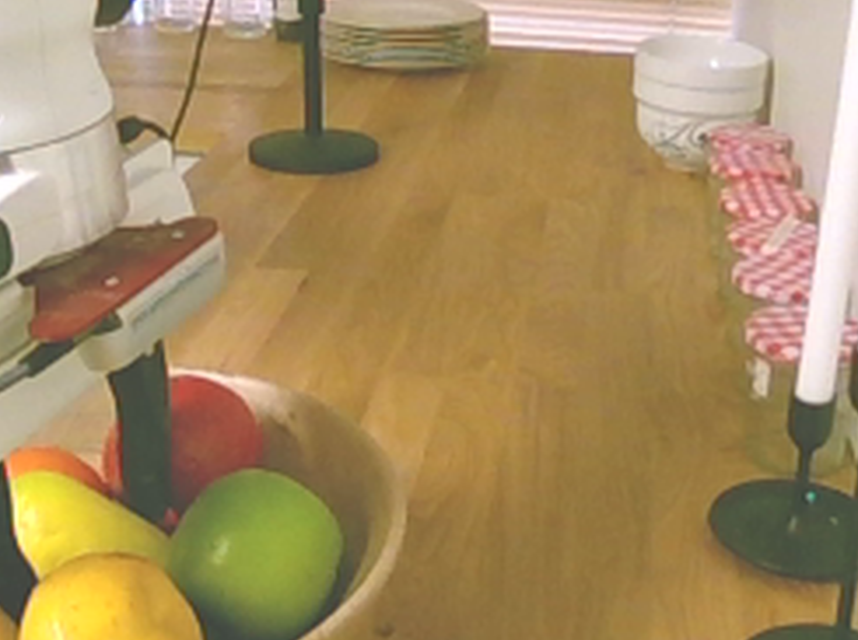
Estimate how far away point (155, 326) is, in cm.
62.1
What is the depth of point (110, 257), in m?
0.589
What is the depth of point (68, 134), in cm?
51.5
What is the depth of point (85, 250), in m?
0.552
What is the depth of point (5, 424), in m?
0.536
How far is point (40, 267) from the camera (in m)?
0.538
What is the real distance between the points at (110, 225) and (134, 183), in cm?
5.9
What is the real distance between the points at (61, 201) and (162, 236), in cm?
10.6
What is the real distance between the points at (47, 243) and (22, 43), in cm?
7.6
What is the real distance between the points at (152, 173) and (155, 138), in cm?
2.7
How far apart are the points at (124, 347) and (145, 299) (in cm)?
2.4
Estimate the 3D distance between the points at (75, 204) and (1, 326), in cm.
5.7
